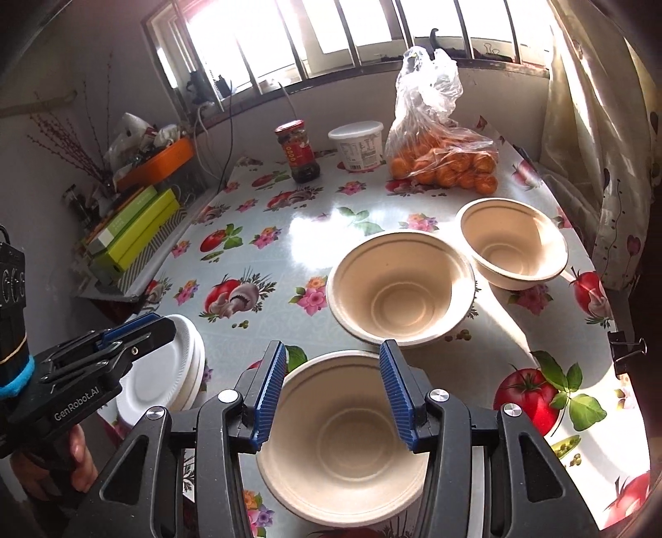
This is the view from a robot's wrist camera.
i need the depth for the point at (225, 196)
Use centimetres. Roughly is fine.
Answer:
64
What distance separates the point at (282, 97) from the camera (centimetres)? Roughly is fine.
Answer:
54
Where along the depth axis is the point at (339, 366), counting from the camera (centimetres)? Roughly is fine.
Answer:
19
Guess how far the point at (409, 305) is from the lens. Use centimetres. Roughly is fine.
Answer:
25
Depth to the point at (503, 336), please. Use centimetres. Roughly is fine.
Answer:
20
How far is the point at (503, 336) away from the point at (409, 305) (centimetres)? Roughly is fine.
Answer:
10
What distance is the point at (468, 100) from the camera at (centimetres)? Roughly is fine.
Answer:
43
